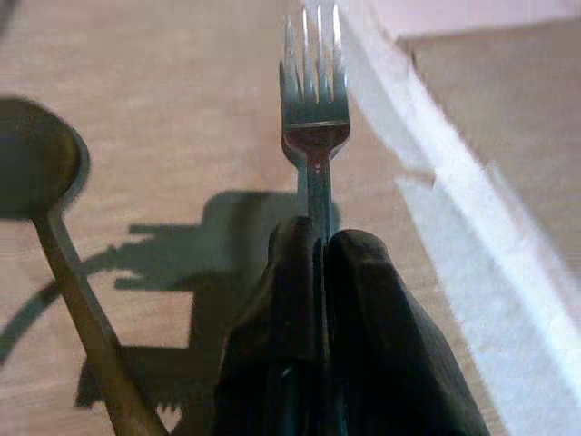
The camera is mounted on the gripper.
[request] Need to know the nearer one: point (201, 306) or point (521, 170).
1: point (201, 306)
2: point (521, 170)
[reply] 1
[request] Is point (186, 187) in front of point (566, 372), as seen from the camera?
1: No
2: Yes
[reply] 1
[request] Report the point-to-point distance between the fork seen at (312, 117) and point (90, 44).
1: 14.1 cm
2: 23.7 cm
[reply] 1
